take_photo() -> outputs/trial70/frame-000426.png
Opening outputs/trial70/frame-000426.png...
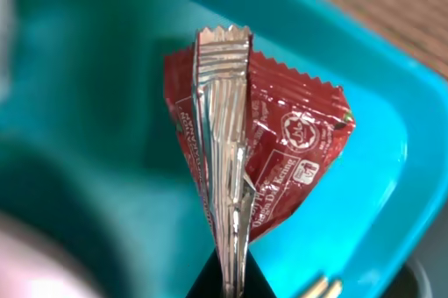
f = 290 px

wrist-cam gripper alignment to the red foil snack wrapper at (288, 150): Right by 1.6 cm, then up by 4.1 cm
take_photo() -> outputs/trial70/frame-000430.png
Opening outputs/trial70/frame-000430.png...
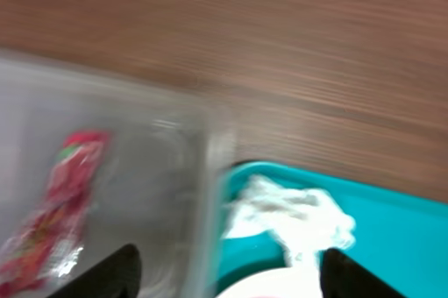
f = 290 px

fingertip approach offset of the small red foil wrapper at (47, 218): 12.3 cm
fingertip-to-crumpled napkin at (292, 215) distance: 16.5 cm
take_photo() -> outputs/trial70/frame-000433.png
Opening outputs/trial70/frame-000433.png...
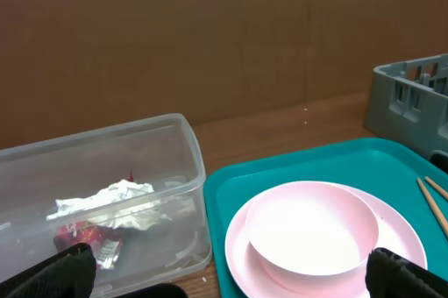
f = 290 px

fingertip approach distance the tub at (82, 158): 26.6 cm
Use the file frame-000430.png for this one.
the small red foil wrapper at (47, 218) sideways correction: Left by 15.7 cm
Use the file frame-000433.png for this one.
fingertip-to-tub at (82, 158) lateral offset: Left by 19.8 cm
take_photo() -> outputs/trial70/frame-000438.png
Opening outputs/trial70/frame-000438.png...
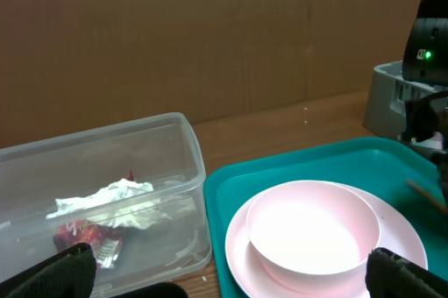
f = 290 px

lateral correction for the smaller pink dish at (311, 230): Right
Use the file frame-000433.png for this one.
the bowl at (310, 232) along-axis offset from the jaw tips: 17.0 cm
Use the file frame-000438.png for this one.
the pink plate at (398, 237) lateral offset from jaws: Right by 16.4 cm
